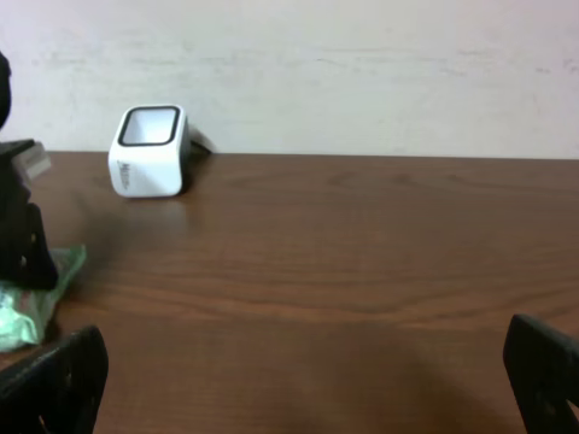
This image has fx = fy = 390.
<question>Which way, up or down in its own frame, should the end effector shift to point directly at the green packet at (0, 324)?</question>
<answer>down</answer>
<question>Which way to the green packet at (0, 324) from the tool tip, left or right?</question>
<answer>left</answer>
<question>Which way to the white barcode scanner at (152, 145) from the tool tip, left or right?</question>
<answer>left</answer>
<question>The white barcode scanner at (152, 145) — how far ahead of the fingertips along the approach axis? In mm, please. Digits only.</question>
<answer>400</answer>
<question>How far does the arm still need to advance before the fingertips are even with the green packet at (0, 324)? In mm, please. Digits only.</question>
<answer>151</answer>
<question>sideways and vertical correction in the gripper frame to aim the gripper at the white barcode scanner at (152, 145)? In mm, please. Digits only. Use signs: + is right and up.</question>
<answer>-182, -50</answer>
